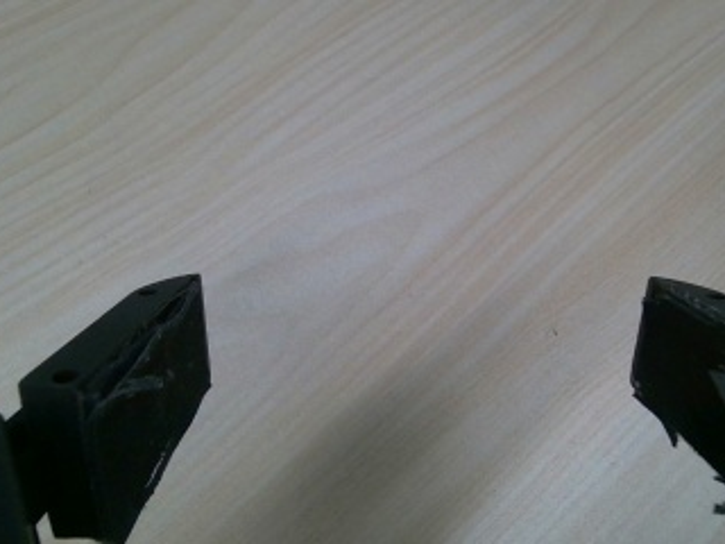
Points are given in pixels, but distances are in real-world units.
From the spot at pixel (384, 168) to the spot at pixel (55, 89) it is thirteen centimetres.
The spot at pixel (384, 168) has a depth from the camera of eighteen centimetres.
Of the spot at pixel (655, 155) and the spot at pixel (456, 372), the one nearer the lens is the spot at pixel (456, 372).
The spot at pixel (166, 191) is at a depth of eighteen centimetres.
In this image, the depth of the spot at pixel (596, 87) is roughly twenty centimetres.
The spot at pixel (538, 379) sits sixteen centimetres from the camera.
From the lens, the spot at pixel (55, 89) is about nineteen centimetres away.
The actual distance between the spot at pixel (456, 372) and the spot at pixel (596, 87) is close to thirteen centimetres.
